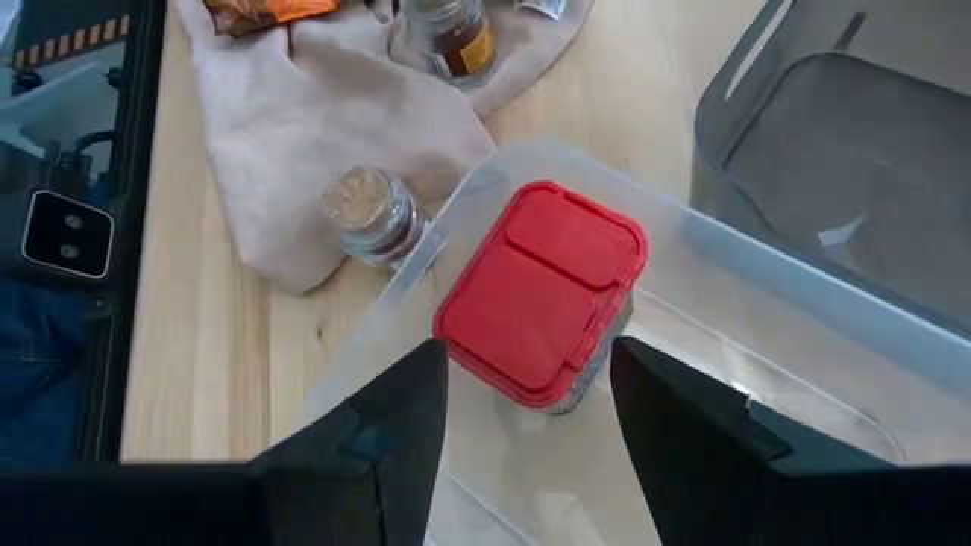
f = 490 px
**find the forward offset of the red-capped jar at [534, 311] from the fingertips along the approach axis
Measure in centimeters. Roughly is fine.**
4cm

